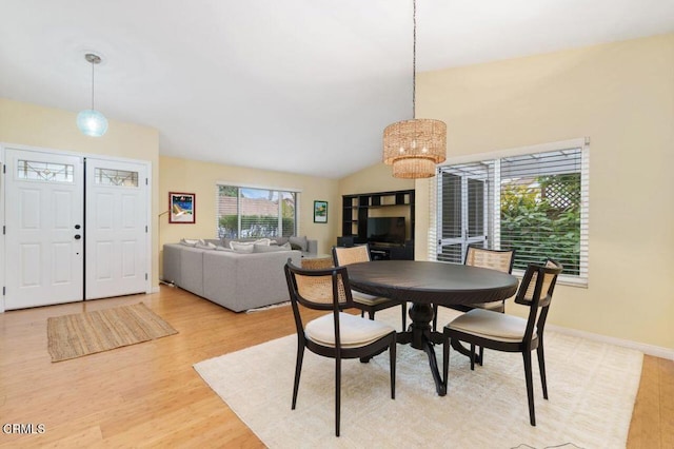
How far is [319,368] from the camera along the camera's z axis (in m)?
2.28

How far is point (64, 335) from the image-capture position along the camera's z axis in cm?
291

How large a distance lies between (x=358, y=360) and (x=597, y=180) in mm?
2757

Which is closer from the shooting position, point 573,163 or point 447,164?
point 573,163

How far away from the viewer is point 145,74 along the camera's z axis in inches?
134

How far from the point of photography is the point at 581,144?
293 cm

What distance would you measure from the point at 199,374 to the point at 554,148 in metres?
3.76

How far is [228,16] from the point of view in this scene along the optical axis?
2.64 meters

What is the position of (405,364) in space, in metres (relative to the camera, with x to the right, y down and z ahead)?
(0.53, 1.08, 2.35)

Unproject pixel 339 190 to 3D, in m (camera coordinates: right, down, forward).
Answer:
(0.08, -0.98, 8.75)

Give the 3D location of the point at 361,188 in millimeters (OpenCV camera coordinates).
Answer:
(658, -966, 8109)

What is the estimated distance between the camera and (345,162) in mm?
7398

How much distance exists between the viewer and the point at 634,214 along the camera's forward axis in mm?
2693

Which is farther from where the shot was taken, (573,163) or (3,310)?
(3,310)

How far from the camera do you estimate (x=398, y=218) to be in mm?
7219

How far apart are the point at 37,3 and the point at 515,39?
4.13 m

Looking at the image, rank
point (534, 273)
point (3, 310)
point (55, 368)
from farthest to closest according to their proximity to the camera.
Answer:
point (3, 310) → point (55, 368) → point (534, 273)

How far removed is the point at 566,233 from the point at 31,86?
5999mm

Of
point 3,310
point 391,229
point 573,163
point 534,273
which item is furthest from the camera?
point 391,229

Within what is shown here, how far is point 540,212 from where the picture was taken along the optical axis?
3.21 m

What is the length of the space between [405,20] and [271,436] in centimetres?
327

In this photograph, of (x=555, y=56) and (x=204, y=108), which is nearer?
(x=555, y=56)

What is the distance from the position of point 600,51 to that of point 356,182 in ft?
18.9
